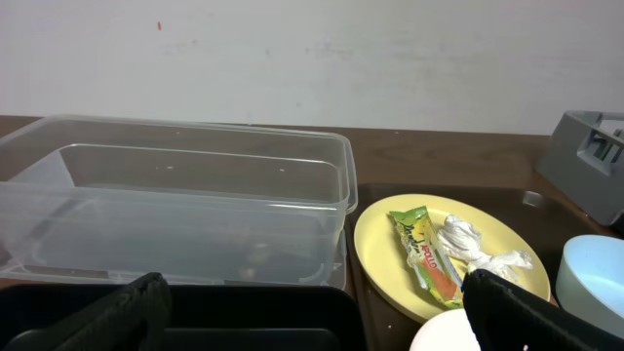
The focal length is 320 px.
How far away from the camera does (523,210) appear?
1.378ft

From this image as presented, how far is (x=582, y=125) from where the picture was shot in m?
0.45

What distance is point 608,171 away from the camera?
1.324 feet

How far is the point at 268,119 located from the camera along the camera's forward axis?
58.5 centimetres

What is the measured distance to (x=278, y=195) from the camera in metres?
0.40

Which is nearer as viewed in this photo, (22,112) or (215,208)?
(215,208)

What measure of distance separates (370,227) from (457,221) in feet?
0.29

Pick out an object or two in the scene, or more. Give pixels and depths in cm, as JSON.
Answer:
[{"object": "plain pale wall", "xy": [312, 49], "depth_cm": 53.1}]

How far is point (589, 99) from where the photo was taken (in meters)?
0.62

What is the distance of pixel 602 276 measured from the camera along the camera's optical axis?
0.31 metres

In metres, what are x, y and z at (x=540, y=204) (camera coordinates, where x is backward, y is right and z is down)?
(-0.428, 0.308, 0.038)

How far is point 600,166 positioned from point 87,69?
778mm

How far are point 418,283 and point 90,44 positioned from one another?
588 mm

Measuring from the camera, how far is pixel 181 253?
0.27 metres

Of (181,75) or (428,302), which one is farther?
(181,75)

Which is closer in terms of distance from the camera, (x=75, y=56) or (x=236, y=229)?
(x=236, y=229)

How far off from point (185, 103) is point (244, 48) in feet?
0.47

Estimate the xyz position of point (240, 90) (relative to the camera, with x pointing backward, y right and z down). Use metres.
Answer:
(-0.553, -0.130, -0.150)
